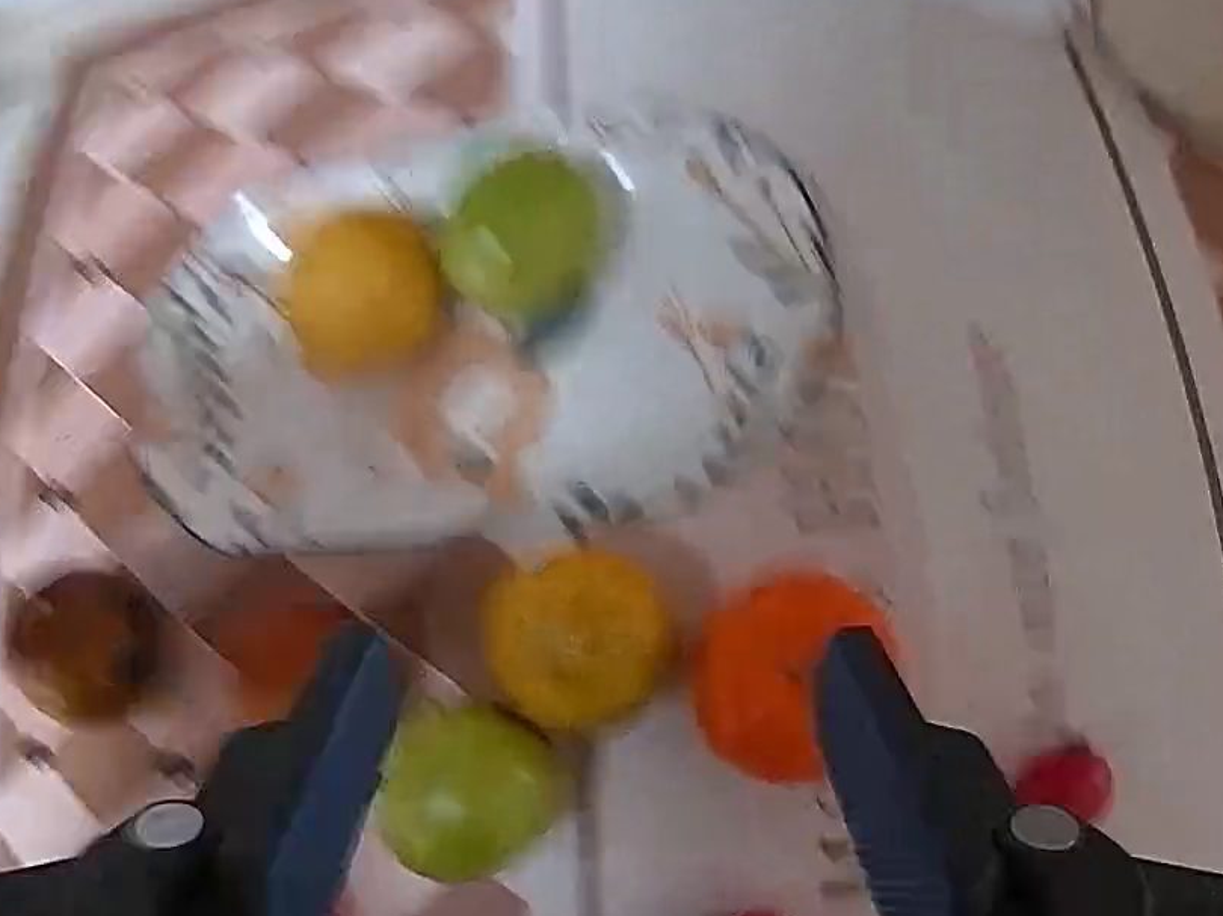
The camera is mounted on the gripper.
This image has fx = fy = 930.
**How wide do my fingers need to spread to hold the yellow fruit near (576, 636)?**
~2.1 in

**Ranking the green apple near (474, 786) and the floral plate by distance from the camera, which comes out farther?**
the floral plate

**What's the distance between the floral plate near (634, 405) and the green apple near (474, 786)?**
~5.5 in

